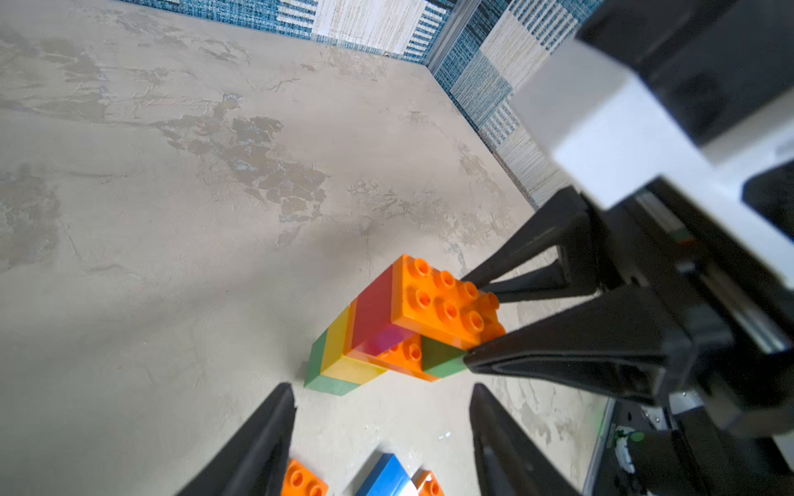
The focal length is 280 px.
what correction lines the end effector up with the orange brick near x=302, y=479? horizontal and vertical
left: 2.1 inches / down: 5.0 inches
Looking at this frame, how far are the fingertips from the green brick near x=442, y=357?
around 2.5 inches
I'd like the distance from the camera to the orange brick near x=302, y=479.
around 7.2 inches
